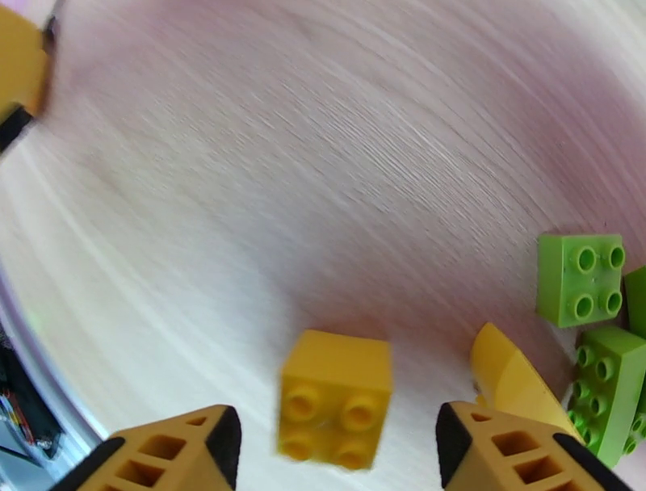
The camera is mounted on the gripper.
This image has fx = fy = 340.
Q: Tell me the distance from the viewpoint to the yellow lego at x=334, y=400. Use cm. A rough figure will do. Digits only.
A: 8
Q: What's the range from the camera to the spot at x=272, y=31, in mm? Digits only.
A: 115
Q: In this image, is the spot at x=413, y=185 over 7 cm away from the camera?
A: yes
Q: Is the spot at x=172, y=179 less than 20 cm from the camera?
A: yes
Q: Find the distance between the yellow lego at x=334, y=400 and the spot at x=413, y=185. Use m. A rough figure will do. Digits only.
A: 0.08
